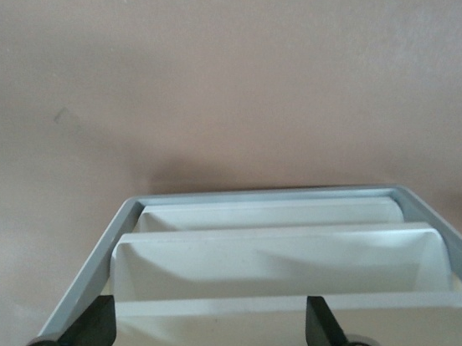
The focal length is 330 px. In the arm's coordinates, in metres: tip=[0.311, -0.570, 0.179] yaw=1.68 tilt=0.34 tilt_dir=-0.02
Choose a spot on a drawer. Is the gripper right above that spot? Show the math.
Drawer: at (275, 265)
Where the gripper would land: (228, 177)
Offset right in the picture: about 0.043 m
Offset up in the picture: about -0.042 m
Picture right, in the arm's axes = (cos(yaw), sin(yaw)) = (cos(1.68), sin(1.68)) = (-0.109, 0.994)
Picture up, in the arm's axes = (-sin(yaw), cos(yaw)) = (-0.994, -0.109)
Move = offset right * picture right + offset up * picture up = 0.043 * (-0.109, 0.994) + (-0.042) * (-0.994, -0.109) = (0.037, 0.047) m
Target = tip + move = (0.311, -0.570) + (0.037, 0.047) = (0.348, -0.523) m
Distance to move = sqrt(0.037^2 + 0.047^2) = 0.060 m
Lined up (within 0.02 m)? 0.060 >= 0.02, so no
